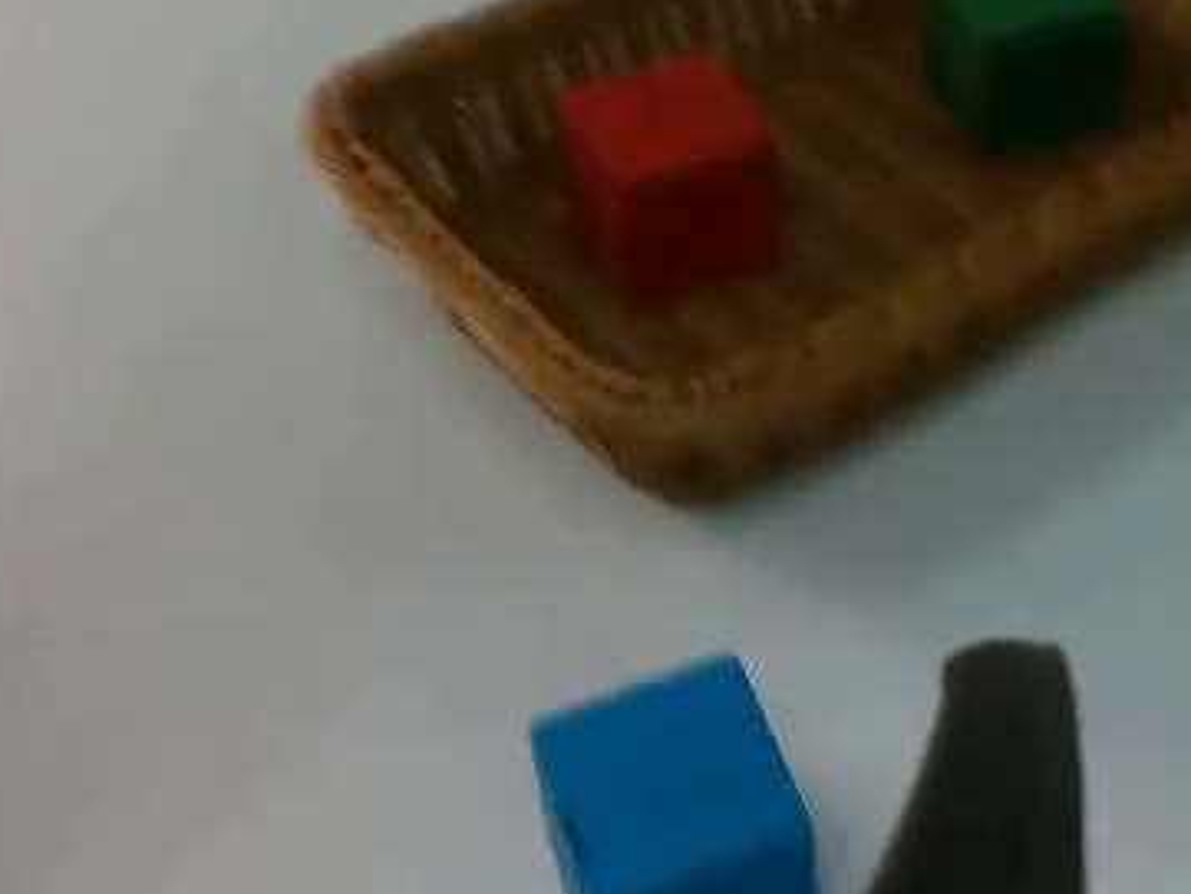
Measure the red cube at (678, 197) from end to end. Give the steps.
Actual size: about 6.5 cm
Opposite edges: (646, 71), (701, 285)
Size in the image = sqrt((701 - 646)^2 + (285 - 71)^2) = 221 px
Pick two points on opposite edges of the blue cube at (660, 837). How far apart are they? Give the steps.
Actual size: about 5.3 cm
Opposite edges: (560, 872), (797, 790)
Size in the image = sqrt((797 - 560)^2 + (872 - 790)^2) = 251 px
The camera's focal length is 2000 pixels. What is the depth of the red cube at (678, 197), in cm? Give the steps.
Depth = focal length * actual size / size in the image = 2000 * 6.5 / 221 = 58.8 cm
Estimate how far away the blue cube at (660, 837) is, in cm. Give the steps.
Depth = focal length * actual size / size in the image = 2000 * 5.3 / 251 = 42.2 cm
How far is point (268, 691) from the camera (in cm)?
50.6
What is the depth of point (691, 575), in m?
0.53
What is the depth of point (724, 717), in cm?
44.2
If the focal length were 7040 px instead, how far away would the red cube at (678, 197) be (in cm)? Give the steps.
Depth = focal length * actual size / size in the image = 7040 * 6.5 / 221 = 207.1 cm
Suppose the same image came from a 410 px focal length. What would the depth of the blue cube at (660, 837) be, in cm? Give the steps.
Depth = focal length * actual size / size in the image = 410 * 5.3 / 251 = 8.7 cm
